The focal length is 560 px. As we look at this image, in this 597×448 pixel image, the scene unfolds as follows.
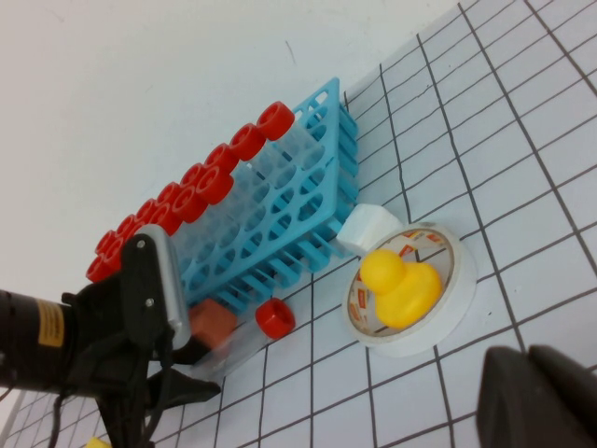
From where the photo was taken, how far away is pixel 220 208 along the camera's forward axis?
0.454 metres

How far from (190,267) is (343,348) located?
0.582 feet

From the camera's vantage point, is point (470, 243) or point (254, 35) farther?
point (254, 35)

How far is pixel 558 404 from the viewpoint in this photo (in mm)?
88

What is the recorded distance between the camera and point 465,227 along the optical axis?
367 millimetres

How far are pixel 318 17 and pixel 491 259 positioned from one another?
33.1 centimetres

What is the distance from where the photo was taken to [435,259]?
36.7cm

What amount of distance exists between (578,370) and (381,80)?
1.632ft

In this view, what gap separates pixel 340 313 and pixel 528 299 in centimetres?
13.5

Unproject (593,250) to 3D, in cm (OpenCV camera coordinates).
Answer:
(15.7, 1.0, 29.5)

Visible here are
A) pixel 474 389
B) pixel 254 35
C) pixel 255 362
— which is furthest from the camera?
pixel 254 35

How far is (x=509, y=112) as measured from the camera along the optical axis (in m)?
0.405

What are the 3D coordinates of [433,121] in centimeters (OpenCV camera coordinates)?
(11.6, -9.0, 46.2)

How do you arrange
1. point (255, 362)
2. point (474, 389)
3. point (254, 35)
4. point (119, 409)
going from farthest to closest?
point (254, 35) > point (255, 362) > point (119, 409) > point (474, 389)

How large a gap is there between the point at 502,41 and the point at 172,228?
0.310 metres

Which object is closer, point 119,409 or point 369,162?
point 119,409

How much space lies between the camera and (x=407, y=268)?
1.141 feet

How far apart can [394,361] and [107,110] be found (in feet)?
1.449

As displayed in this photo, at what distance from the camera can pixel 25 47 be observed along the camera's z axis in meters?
0.576

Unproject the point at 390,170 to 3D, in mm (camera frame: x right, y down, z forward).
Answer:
(81, -50, 462)

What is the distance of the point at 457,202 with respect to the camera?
386 millimetres

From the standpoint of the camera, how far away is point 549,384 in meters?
0.094

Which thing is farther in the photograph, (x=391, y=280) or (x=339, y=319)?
(x=339, y=319)
